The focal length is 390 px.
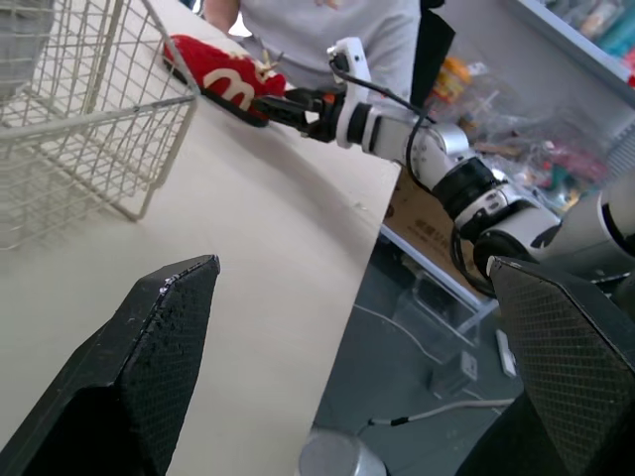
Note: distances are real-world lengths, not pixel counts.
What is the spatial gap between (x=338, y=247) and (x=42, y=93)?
0.286 meters

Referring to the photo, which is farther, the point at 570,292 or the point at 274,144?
the point at 274,144

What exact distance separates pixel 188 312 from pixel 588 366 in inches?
2.97

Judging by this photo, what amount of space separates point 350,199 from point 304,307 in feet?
0.744

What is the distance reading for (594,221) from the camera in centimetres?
29.4

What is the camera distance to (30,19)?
8.66 inches

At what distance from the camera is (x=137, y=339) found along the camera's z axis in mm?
62

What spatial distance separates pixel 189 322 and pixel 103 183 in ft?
0.831

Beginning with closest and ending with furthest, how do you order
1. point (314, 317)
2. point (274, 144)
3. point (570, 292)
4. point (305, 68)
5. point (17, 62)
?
point (570, 292)
point (17, 62)
point (314, 317)
point (274, 144)
point (305, 68)

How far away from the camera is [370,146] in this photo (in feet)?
1.530

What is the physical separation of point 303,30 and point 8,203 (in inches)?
32.86

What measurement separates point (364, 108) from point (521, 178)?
129.6 centimetres

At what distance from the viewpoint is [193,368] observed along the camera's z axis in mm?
87

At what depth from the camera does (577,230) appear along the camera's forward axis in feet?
1.005

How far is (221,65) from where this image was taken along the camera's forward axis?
1.541 feet

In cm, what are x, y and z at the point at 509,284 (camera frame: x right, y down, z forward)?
(4.7, 1.2, 9.6)

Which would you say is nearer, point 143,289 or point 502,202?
point 143,289

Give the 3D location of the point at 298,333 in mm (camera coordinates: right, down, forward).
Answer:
(-16, 75, 301)

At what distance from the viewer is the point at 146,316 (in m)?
0.067

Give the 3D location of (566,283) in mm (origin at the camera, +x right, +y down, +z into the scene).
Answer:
(49, 9, 76)

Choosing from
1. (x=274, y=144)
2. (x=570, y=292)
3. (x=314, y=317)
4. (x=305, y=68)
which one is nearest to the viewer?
(x=570, y=292)

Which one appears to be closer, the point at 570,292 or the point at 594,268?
the point at 570,292

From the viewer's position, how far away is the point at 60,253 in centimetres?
23.9
